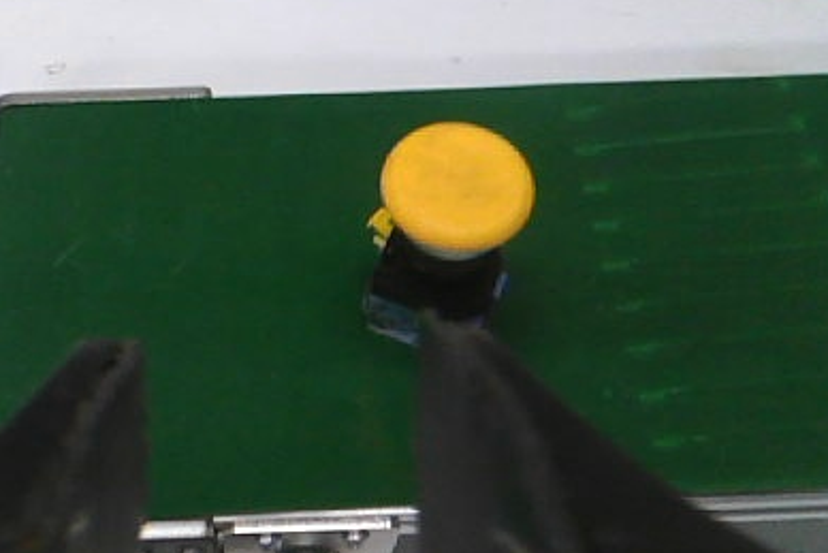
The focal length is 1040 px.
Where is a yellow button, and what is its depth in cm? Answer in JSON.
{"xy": [457, 186], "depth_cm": 27.9}
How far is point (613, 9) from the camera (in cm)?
48.5
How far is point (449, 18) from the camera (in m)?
0.484
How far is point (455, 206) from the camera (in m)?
0.276
